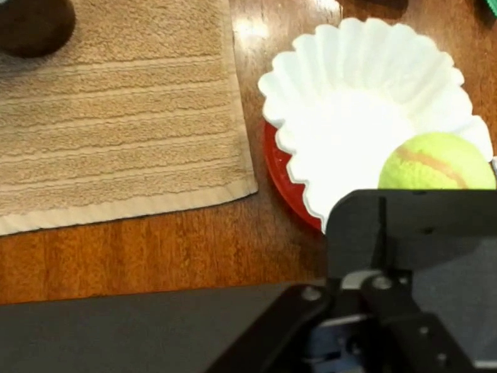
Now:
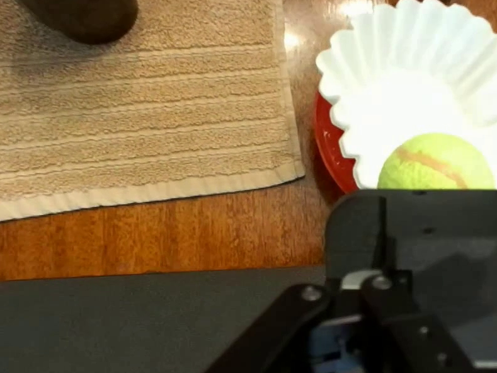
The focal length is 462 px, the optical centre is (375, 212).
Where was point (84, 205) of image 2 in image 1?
[22, 228]
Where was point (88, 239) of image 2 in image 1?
[28, 264]
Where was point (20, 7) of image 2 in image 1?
out of view
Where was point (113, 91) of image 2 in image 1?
[51, 107]
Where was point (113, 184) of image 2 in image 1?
[53, 205]
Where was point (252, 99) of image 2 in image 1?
[201, 113]
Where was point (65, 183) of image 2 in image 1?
[0, 205]
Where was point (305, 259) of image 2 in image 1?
[259, 277]
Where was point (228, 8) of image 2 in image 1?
[173, 18]
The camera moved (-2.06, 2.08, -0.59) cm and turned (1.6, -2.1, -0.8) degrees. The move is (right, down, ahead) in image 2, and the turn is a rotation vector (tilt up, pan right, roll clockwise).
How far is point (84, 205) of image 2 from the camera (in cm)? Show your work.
In image 1: (22, 228)
Lens distortion: small
With the camera's turn undone = (22, 228) rotated by (-1.6, 2.1, 0.8) degrees = (47, 236)
Parallax in x = 47 − 84 = -37 px
Pixels from centre = 47 − 375 = -328 px
Depth = (focal length × move right − pixels from centre × move ahead) ÷ parallax = (462 × (-2.06) − (-328) × (-0.59)) ÷ (-37) = (-951.72 − 193.52) ÷ (-37) = -1145.24 ÷ (-37) = 31.0 cm
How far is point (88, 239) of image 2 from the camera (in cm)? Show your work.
In image 1: (28, 264)
Lens distortion: small
With the camera's turn undone = (28, 264) rotated by (-1.6, 2.1, 0.8) degrees = (52, 271)
Parallax in x = 52 − 88 = -36 px
Pixels from centre = 52 − 375 = -323 px
Depth = (focal length × move right − pixels from centre × move ahead) ÷ parallax = (462 × (-2.06) − (-323) × (-0.59)) ÷ (-36) = (-951.72 − 190.57) ÷ (-36) = -1142.29 ÷ (-36) = 31.7 cm
